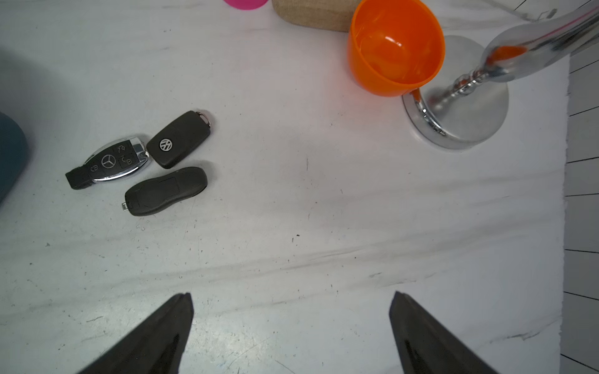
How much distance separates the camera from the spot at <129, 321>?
Around 22.8 cm.
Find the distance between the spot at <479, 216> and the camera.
Around 25.1 cm.
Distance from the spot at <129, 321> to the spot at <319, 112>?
Around 31.1 cm.
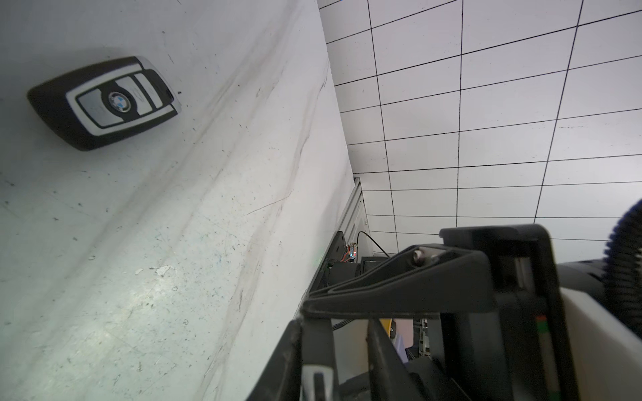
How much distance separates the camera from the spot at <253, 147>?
Around 26.5 cm.
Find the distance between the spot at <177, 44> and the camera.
Around 18.4 cm.
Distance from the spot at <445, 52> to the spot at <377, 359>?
Around 54.1 cm.
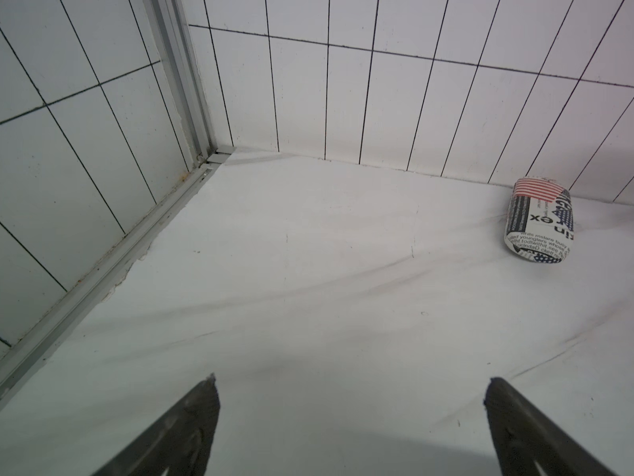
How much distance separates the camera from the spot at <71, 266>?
Around 30.1 cm.
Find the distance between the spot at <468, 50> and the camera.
Around 31.4 cm.
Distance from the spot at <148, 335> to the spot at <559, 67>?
Around 50.8 cm.
